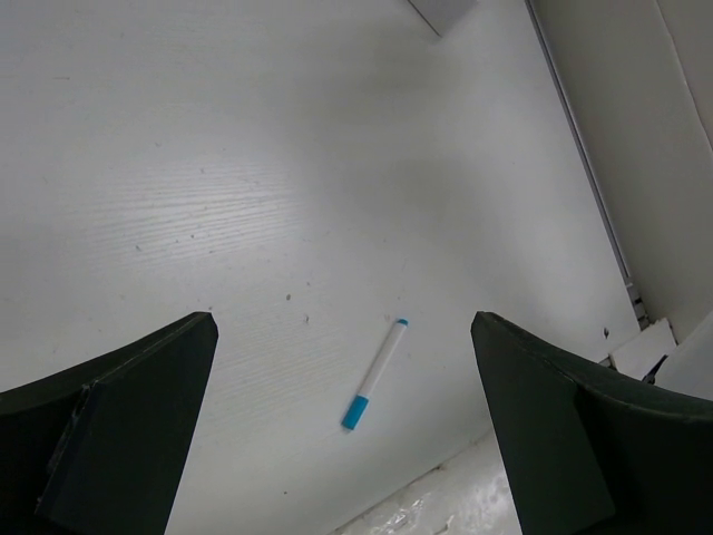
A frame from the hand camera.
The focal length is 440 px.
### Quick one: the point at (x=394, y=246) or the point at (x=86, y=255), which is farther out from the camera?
point at (x=394, y=246)

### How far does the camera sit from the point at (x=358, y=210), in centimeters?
45.7

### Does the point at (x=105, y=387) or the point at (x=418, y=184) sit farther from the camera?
point at (x=418, y=184)

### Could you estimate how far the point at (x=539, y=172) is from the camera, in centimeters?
64.2

